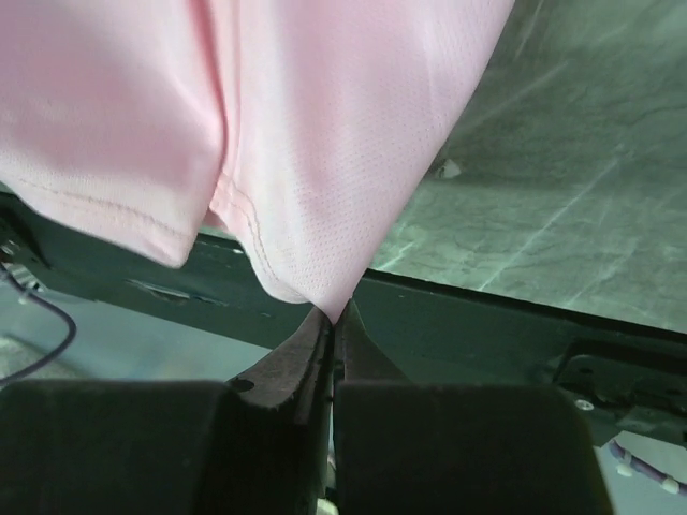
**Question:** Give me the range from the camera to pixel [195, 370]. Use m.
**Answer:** 0.463 meters

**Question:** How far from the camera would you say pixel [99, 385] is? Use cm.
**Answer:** 3.4 centimeters

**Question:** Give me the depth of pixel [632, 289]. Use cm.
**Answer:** 18.3 centimeters

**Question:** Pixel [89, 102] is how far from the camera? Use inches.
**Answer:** 6.3 inches

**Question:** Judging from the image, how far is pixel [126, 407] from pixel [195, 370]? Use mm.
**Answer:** 472 millimeters

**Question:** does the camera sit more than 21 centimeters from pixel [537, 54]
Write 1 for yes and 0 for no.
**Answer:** 0

